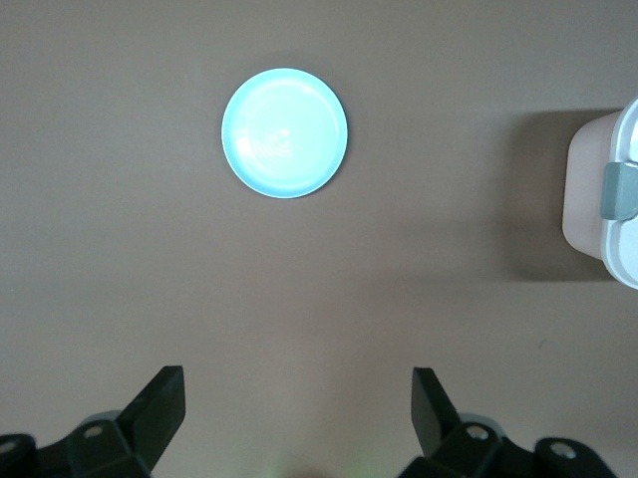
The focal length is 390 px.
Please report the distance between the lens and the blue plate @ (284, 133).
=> It's roughly 22.6 inches from the lens.
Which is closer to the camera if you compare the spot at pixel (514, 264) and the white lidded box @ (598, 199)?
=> The white lidded box @ (598, 199) sits closer.
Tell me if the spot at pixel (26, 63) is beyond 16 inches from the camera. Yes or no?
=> yes
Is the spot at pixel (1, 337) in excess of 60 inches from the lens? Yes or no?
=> no
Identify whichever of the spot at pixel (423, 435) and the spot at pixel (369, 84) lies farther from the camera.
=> The spot at pixel (369, 84) sits farther back.
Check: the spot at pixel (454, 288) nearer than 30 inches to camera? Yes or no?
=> yes
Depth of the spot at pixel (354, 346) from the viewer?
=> It's 24.9 inches away.
